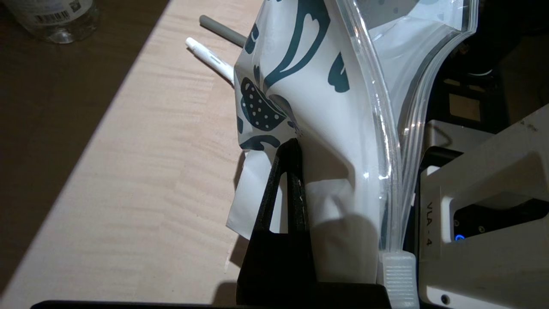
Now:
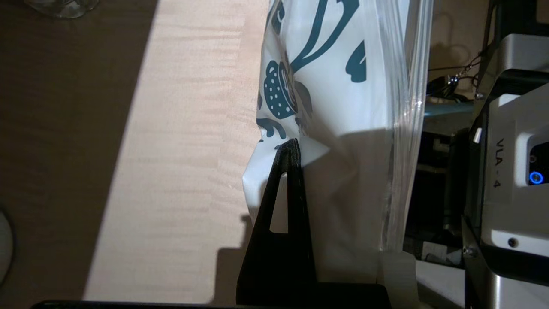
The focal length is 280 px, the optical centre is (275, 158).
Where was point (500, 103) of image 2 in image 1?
[428, 172]
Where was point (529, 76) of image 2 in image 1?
[448, 153]
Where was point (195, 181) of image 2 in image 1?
[150, 200]
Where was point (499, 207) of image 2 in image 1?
[431, 264]
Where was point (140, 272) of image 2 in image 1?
[69, 291]
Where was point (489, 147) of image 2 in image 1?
[422, 210]
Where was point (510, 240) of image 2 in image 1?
[443, 297]
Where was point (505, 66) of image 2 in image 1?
[430, 143]
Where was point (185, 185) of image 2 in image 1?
[139, 203]
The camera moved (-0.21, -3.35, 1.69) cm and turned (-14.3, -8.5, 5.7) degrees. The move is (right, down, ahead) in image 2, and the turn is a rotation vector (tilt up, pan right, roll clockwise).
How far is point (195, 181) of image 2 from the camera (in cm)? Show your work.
In image 1: (150, 200)
Lens distortion: small
With the camera's turn undone = (150, 200) rotated by (14.3, 8.5, -5.7) degrees = (199, 139)
Shift in y = 139 − 181 = -42 px
Pixels from centre = 139 − 158 = -19 px
Depth = (focal length × move down − pixels from centre × move ahead) ÷ shift = (280 × (-3.35) − (-19) × 1.69) ÷ (-42) = (-938 − (-32.11)) ÷ (-42) = -905.89 ÷ (-42) = 21.6 cm
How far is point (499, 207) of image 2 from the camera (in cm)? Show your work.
In image 1: (431, 264)
Lens distortion: small
With the camera's turn undone = (431, 264) rotated by (14.3, 8.5, -5.7) degrees = (487, 178)
Shift in y = 178 − 207 = -29 px
Pixels from centre = 178 − 158 = 20 px
Depth = (focal length × move down − pixels from centre × move ahead) ÷ shift = (280 × (-3.35) − 20 × 1.69) ÷ (-29) = (-938 − 33.8) ÷ (-29) = -971.8 ÷ (-29) = 33.5 cm
